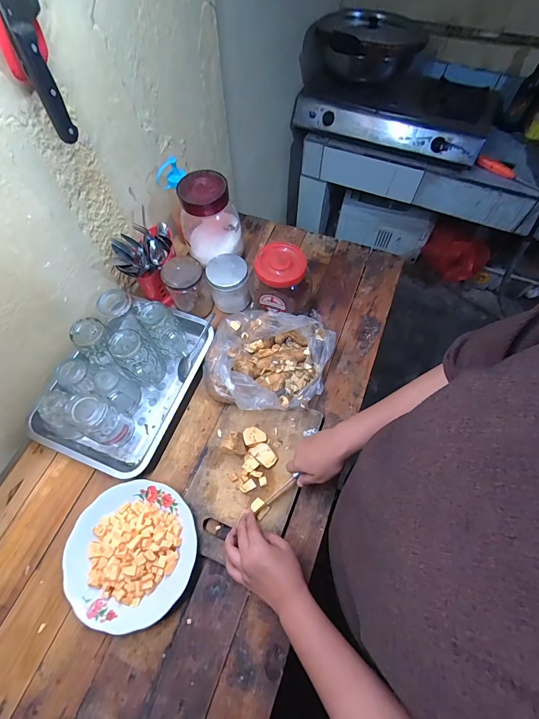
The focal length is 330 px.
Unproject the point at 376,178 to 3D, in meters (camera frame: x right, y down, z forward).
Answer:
(0.435, -0.738, 1.351)

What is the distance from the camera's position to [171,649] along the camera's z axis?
0.51 metres

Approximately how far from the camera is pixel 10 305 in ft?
1.80

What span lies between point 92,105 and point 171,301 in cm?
35.7

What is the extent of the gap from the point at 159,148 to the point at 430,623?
0.89 meters

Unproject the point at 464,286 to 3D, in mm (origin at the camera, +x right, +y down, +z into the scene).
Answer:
(1002, -373, 1702)

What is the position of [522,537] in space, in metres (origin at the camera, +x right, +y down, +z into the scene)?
(0.146, 0.103, 0.191)

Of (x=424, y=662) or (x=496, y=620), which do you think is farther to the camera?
(x=424, y=662)

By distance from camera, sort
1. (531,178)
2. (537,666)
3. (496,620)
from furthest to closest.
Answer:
(531,178)
(496,620)
(537,666)

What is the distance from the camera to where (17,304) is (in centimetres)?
55.8

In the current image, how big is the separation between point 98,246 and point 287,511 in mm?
625

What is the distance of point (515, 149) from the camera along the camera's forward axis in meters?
1.26

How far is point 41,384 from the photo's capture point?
2.146 ft

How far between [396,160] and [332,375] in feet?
3.38

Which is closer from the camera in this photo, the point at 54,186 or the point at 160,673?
the point at 160,673

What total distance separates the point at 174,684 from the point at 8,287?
65.9 cm

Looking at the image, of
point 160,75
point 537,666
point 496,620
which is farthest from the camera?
point 160,75

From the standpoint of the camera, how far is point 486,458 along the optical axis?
0.23 meters

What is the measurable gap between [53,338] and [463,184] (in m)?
1.42

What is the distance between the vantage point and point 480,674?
0.590 feet

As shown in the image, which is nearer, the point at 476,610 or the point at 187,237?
the point at 476,610

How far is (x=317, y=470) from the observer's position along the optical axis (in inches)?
20.19

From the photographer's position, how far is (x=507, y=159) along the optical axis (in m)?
1.23
